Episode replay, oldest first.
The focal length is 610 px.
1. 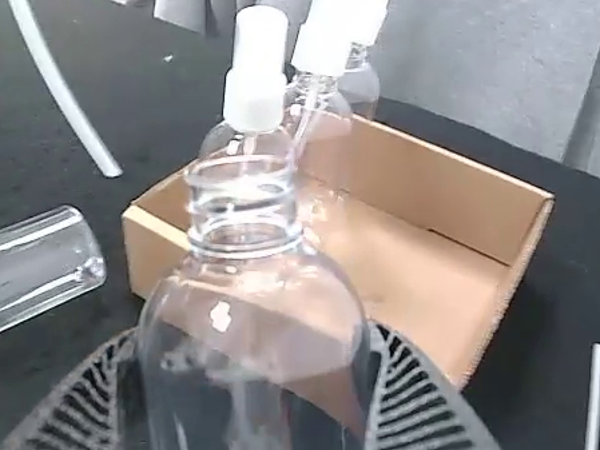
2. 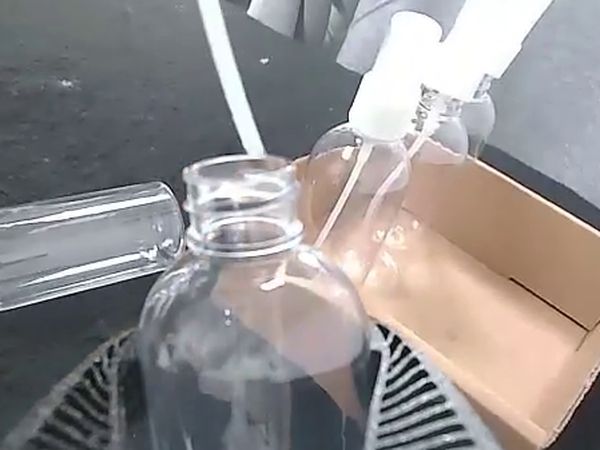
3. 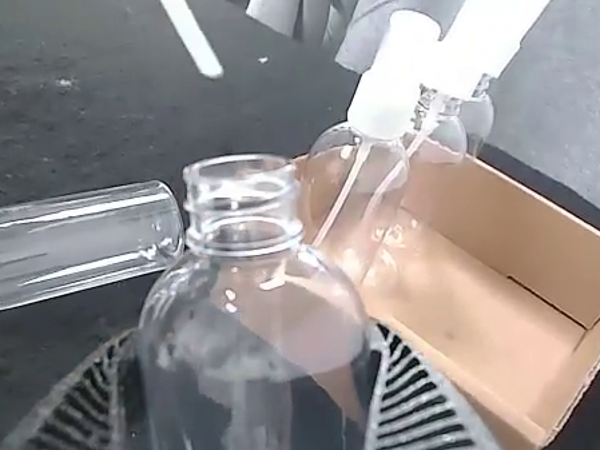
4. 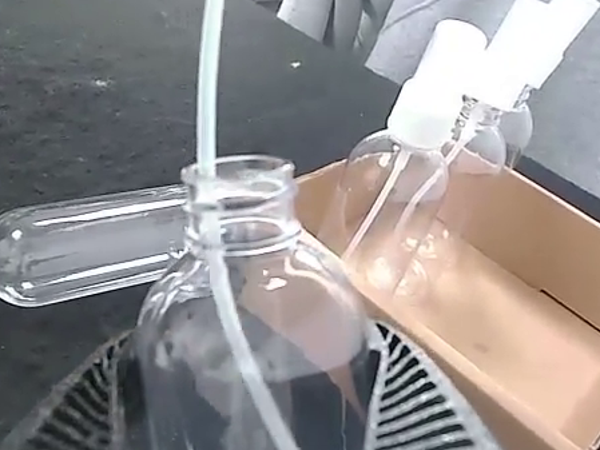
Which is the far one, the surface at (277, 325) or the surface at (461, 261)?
The surface at (461, 261).
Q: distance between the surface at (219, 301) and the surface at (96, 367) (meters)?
0.03 m.
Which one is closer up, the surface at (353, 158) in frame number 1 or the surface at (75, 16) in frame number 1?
The surface at (353, 158) in frame number 1.
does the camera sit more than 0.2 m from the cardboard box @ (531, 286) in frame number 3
Yes.
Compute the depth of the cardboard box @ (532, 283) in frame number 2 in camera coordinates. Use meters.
0.33 m.
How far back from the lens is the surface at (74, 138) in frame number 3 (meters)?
0.34 m.
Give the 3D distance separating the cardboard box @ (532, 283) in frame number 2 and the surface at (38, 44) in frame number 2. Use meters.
0.35 m.
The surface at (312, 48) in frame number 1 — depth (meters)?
0.26 m.
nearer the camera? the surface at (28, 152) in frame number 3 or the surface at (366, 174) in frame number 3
The surface at (366, 174) in frame number 3.
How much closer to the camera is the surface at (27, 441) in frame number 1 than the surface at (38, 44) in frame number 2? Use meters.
0.32 m.
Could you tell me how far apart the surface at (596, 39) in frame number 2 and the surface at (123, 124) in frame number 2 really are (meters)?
0.44 m.
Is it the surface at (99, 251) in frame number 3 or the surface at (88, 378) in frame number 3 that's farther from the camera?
The surface at (99, 251) in frame number 3.
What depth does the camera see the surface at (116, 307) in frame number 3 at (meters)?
0.26 m.
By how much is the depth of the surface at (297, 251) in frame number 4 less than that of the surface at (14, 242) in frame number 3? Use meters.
0.12 m.
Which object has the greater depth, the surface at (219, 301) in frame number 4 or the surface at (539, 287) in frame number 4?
The surface at (539, 287) in frame number 4.
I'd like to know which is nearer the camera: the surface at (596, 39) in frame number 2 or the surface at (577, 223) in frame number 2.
The surface at (577, 223) in frame number 2.
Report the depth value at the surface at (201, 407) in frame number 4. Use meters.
0.11 m.
